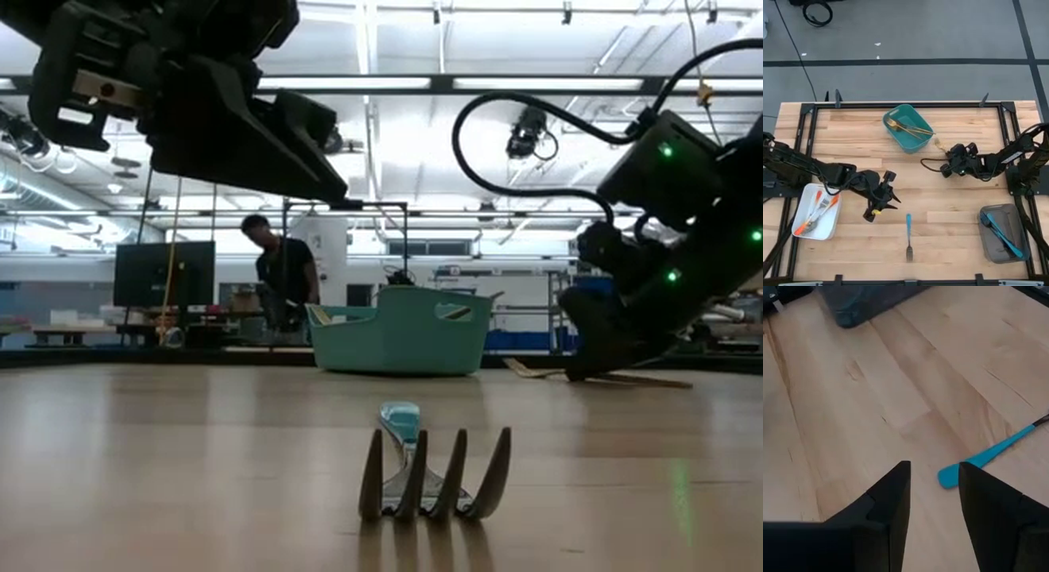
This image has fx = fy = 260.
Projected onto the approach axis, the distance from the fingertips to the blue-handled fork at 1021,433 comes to 11.6 cm.
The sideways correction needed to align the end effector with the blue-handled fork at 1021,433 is 8.3 cm right.
